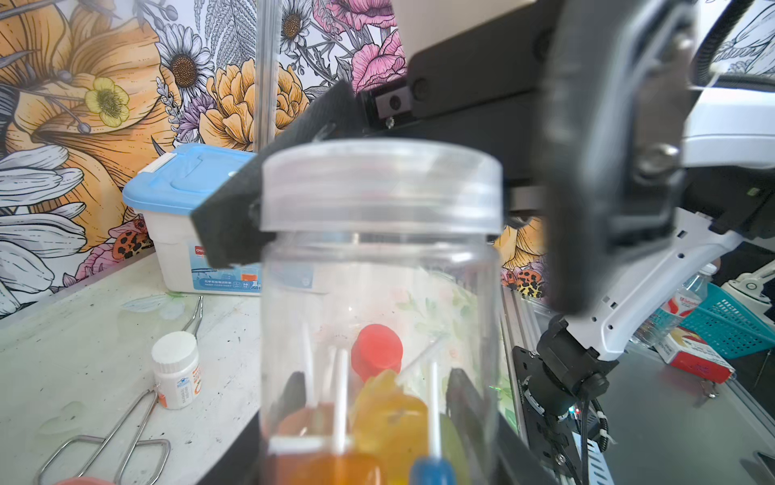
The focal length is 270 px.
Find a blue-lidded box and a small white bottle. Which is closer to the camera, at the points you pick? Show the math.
Blue-lidded box: at (187, 174), depth ≈ 44.2 cm
Small white bottle: at (173, 352), depth ≈ 30.7 cm
Compare the depths: 30.7 < 44.2
Closer to the camera: small white bottle
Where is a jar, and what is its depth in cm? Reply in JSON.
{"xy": [367, 379], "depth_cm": 5.5}
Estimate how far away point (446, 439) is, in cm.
5.4
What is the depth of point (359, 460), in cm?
5.1
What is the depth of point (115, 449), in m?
0.292
